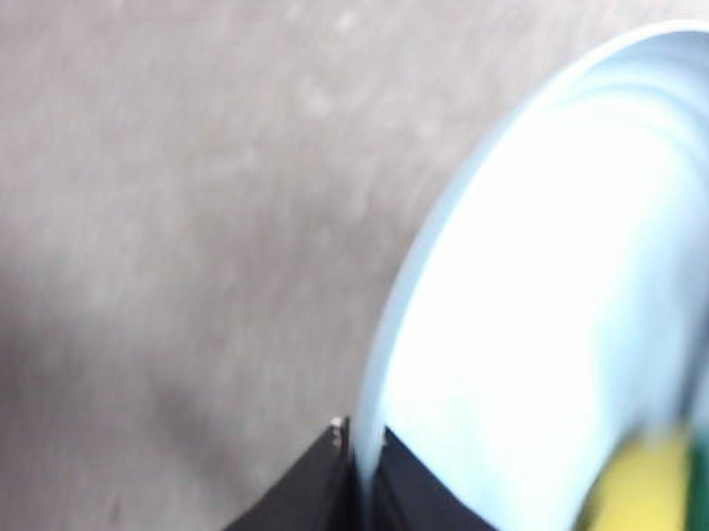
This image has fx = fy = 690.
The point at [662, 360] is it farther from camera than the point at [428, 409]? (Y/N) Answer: Y.
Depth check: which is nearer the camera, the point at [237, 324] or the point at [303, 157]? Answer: The point at [237, 324].
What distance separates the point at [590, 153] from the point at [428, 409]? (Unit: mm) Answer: 78mm.
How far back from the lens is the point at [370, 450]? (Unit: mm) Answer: 113mm.
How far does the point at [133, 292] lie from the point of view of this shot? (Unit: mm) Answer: 351mm.
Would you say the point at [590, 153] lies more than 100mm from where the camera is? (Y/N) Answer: Y.
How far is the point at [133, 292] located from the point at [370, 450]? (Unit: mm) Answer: 264mm.
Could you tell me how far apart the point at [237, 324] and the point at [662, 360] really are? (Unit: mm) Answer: 218mm.
